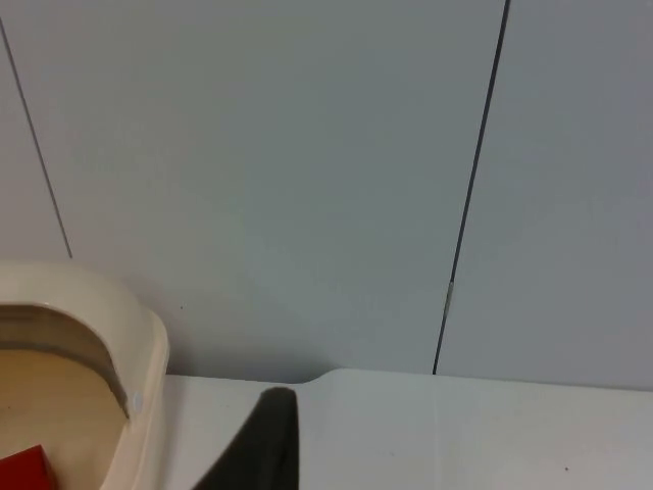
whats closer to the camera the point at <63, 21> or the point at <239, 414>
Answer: The point at <63, 21>.
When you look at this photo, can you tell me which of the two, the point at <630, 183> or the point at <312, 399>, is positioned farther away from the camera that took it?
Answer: The point at <312, 399>.
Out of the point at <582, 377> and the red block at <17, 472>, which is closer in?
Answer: The red block at <17, 472>.
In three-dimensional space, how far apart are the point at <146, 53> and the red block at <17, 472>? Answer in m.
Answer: About 0.374 m.
